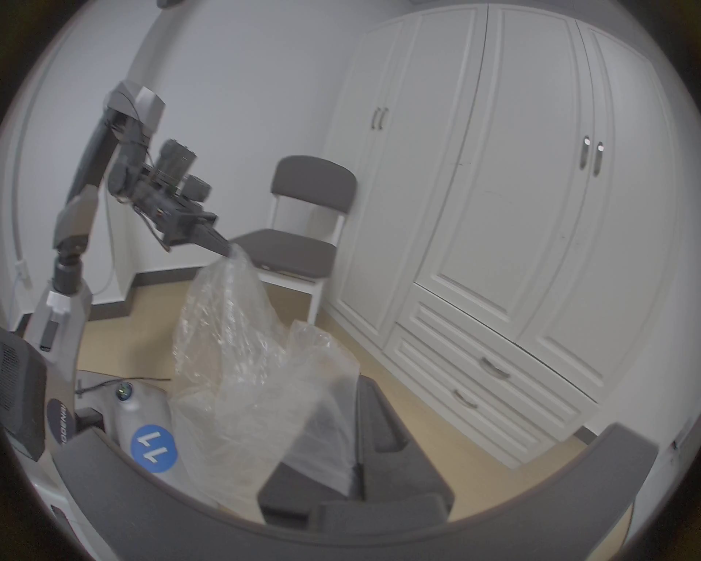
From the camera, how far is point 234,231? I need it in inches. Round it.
About 42 inches
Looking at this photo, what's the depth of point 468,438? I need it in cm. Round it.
About 55 centimetres
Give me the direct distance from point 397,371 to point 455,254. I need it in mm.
About 555 millimetres
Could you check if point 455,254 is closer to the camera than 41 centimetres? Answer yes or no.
No
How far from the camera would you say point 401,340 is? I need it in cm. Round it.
About 76 centimetres
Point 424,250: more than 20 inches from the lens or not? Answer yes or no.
Yes
